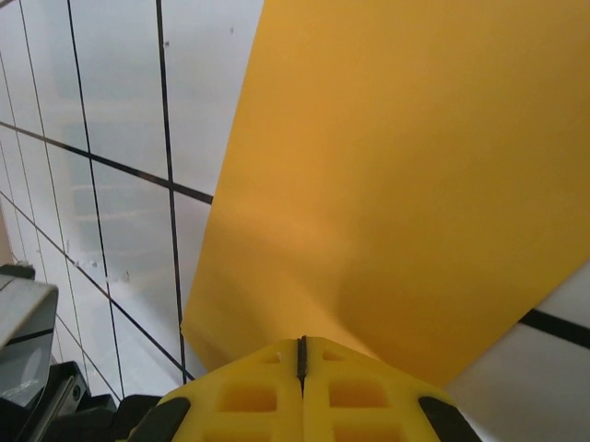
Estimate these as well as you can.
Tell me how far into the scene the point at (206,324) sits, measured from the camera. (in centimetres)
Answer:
The point at (206,324) sits about 16.3 cm away.
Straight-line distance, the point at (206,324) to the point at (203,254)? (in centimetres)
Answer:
I'd say 3.5 cm.
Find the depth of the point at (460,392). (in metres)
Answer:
The point at (460,392) sits about 0.084 m away.
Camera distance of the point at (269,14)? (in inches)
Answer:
Estimated at 3.9 in.
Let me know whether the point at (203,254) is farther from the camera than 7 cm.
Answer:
yes
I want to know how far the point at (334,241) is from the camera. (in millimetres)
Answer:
About 101 mm.
